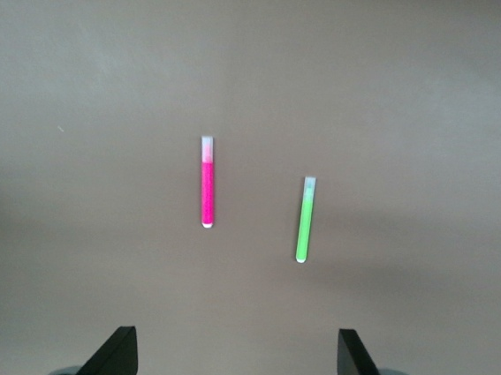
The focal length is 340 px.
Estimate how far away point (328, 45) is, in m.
0.464
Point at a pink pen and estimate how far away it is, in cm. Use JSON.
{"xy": [207, 181], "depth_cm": 49.9}
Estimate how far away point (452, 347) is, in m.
0.580
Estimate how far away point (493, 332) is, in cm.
57.5
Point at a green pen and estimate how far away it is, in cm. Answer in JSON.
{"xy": [309, 180], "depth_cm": 50.4}
